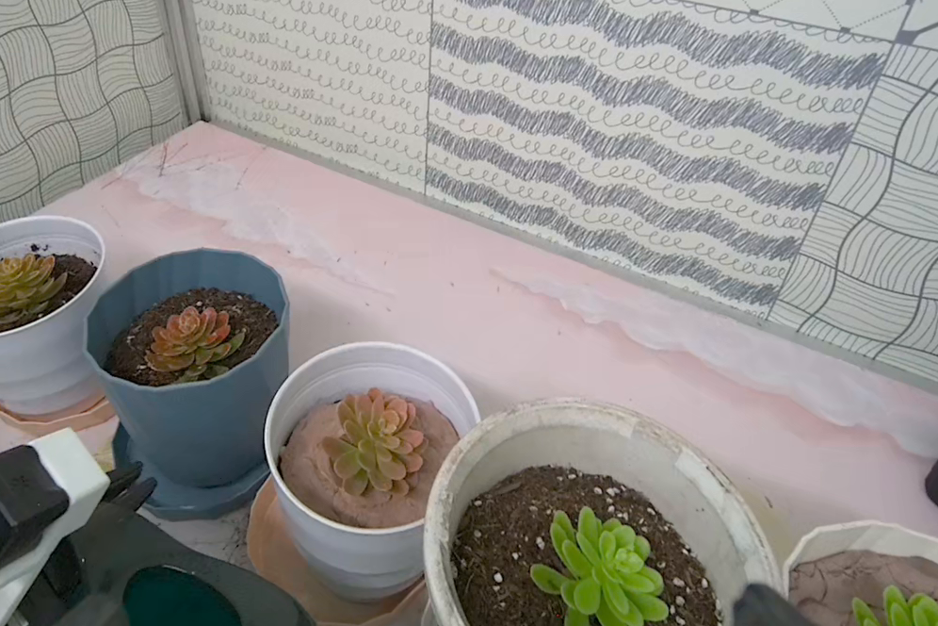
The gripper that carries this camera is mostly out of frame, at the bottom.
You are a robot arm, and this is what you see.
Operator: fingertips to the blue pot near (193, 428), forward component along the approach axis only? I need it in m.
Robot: Around 0.262 metres
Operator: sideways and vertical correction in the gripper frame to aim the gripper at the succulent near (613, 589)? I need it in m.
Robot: Right by 0.091 metres, down by 0.178 metres
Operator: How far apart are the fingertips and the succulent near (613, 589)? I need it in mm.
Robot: Around 247 millimetres
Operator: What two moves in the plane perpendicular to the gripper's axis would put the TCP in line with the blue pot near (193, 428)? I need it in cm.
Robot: Left by 15.1 centimetres, down by 18.9 centimetres
